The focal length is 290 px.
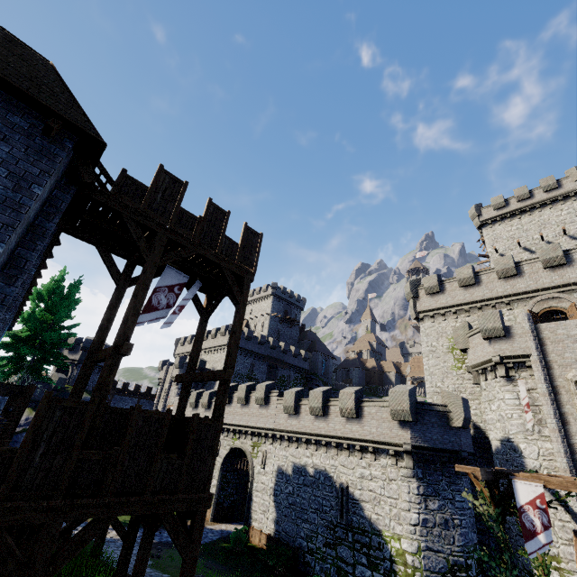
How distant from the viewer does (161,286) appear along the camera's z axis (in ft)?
39.7

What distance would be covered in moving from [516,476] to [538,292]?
1789cm

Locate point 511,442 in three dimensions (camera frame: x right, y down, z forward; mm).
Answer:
(14055, 9682, 18172)

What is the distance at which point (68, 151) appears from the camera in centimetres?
696

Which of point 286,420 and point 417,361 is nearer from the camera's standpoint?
point 286,420

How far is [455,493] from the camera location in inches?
670

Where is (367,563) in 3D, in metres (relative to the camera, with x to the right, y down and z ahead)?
(4.70, 16.39, 17.17)

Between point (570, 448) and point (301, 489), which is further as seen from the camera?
point (301, 489)

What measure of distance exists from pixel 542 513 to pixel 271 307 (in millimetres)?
57149

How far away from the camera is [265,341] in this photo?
173 feet

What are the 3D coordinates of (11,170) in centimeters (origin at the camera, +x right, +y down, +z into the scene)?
(-575, -244, 598)

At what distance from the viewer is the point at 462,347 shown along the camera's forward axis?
23.1 m

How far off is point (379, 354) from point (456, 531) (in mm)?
62273

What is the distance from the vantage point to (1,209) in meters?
5.72

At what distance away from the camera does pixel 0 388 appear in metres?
20.3

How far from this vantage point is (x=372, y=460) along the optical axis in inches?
751

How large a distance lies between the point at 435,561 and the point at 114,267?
72.2 feet

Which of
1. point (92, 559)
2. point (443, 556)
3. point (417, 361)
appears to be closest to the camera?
point (92, 559)

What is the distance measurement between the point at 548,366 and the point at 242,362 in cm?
4012

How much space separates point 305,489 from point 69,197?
23647 mm

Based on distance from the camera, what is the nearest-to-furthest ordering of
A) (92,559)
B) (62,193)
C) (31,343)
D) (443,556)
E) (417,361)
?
(62,193), (92,559), (443,556), (31,343), (417,361)

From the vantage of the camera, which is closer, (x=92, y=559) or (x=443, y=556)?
(x=92, y=559)

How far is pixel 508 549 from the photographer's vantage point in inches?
380
